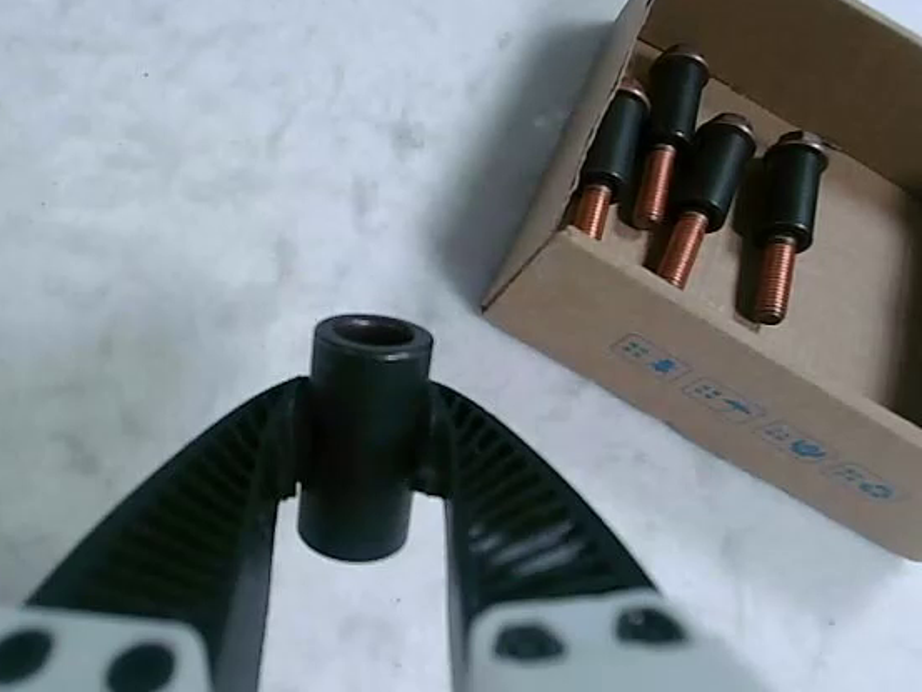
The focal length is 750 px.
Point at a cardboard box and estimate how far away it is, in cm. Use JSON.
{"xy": [689, 376], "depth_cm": 19.5}
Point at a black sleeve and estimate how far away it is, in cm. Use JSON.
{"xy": [364, 426], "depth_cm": 12.1}
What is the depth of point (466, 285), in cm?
23.1
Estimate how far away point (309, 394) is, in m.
0.13
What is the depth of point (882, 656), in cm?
20.1
